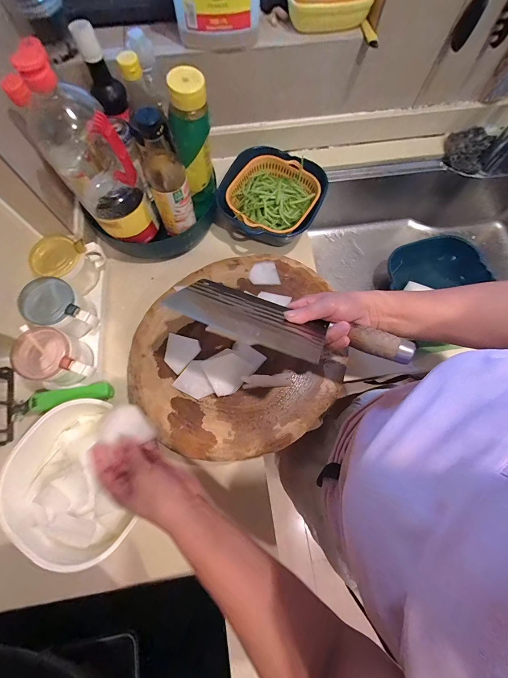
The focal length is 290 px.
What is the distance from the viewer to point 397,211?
88.3 centimetres

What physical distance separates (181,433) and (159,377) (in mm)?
95

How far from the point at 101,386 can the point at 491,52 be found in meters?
0.997

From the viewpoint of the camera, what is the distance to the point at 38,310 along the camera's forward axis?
0.479 metres

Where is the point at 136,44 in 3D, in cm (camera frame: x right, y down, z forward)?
(-18.0, -45.2, 44.0)

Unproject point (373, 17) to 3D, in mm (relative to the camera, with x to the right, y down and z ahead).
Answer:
(210, -564, 503)

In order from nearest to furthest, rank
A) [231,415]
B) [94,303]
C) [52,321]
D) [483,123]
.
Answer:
1. [231,415]
2. [52,321]
3. [94,303]
4. [483,123]

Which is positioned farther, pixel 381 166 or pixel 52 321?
pixel 381 166

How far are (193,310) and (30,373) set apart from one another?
1.128 ft

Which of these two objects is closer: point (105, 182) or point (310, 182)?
point (105, 182)

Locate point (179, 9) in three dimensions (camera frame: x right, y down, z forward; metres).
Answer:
(-0.120, -0.531, 0.462)

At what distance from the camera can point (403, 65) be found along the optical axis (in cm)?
70.1

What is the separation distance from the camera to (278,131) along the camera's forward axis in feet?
2.200

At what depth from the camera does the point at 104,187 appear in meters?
0.494

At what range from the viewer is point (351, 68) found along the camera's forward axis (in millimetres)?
560

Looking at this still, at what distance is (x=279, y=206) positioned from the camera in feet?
1.908

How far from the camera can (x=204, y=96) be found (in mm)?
411

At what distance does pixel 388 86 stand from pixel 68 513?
1185 mm

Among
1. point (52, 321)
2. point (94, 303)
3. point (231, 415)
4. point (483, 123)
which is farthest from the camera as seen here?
point (483, 123)

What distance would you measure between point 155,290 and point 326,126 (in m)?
0.545

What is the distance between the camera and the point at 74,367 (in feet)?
1.480

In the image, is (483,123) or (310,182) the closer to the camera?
(310,182)

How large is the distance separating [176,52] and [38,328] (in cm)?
54.0
